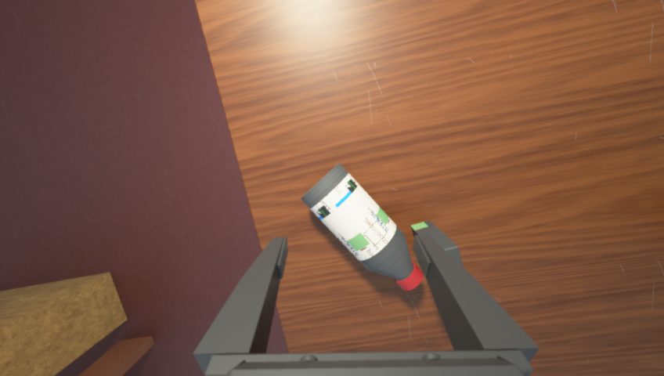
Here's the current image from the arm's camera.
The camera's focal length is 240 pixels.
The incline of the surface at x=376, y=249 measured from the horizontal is 1°.
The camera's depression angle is 80°.
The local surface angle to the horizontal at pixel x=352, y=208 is 21°.
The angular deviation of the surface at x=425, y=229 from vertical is 0°.
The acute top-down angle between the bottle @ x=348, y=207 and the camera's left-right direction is 47°.
